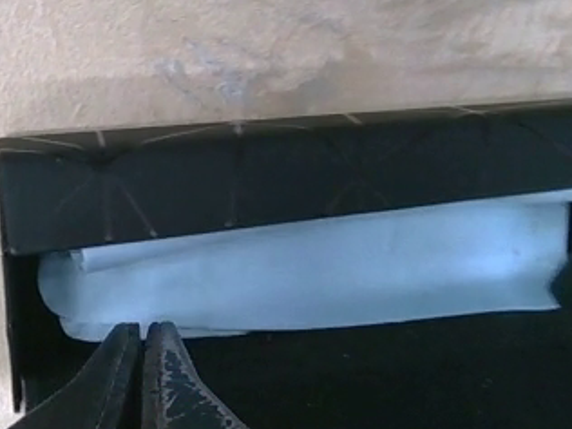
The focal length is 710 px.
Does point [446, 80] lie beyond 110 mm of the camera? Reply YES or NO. YES
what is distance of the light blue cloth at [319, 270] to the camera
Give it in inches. Roughly 7.0 in.
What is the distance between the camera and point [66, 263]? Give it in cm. Close to 15.2 cm.
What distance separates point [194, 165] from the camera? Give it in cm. I'd estimate 13.5 cm.
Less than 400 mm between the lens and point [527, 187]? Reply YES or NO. YES
